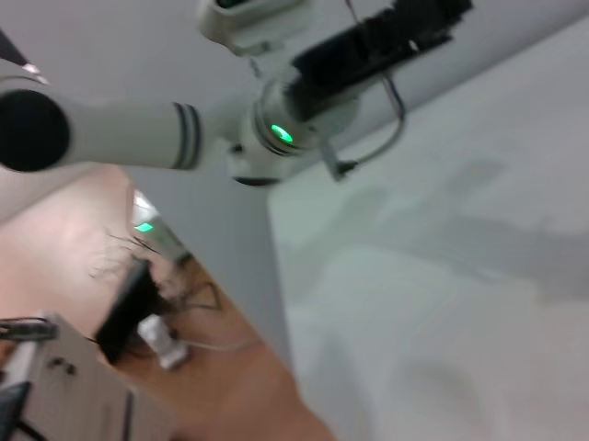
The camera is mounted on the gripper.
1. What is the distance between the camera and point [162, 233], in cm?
About 230.4 centimeters.
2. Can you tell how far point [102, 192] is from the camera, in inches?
About 138.0 inches.
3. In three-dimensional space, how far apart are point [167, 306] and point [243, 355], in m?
About 0.541 meters.
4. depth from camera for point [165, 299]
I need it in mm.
About 2185 millimeters.
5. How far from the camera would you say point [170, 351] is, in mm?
About 1895 millimeters.
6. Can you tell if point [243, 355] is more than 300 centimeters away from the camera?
No.
